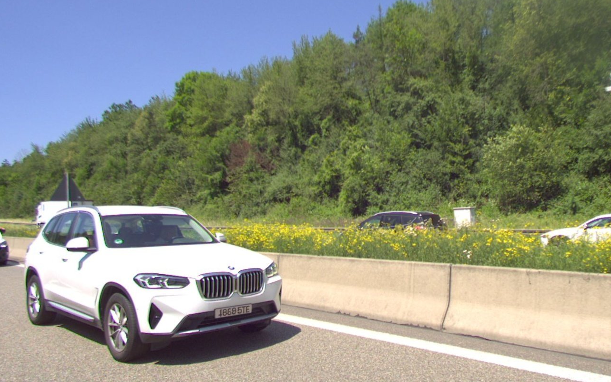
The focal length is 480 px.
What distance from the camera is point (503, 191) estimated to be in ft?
102

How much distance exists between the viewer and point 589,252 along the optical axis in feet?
17.5

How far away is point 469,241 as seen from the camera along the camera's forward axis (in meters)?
6.23

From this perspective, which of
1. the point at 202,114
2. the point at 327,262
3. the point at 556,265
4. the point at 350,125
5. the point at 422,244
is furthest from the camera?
the point at 202,114

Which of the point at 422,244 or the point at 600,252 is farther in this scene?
the point at 422,244

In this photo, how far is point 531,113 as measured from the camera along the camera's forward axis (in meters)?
37.9

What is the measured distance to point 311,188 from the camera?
5140 cm

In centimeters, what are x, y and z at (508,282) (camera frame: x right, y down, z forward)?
(238, 104, 533)

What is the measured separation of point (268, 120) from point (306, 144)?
22.1 feet

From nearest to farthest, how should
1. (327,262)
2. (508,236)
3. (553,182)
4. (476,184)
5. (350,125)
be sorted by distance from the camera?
(508,236) < (327,262) < (553,182) < (476,184) < (350,125)

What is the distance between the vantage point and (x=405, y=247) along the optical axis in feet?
22.3

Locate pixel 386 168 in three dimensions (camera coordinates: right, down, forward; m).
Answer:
(7.14, -1.92, 41.30)

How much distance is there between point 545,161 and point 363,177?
16.4m

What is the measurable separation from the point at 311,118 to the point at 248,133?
9359 millimetres

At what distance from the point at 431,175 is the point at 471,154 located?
11.9 feet

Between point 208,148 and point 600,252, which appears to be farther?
point 208,148

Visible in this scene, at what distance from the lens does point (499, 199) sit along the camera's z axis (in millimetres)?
34077

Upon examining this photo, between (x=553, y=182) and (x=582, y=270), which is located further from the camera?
(x=553, y=182)

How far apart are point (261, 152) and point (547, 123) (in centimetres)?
3822

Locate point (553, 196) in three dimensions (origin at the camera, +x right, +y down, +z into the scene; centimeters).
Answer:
(1654, 34, 3022)

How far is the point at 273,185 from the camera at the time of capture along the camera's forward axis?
58040 mm

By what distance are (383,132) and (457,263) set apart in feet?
125

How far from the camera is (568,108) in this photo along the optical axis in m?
37.4
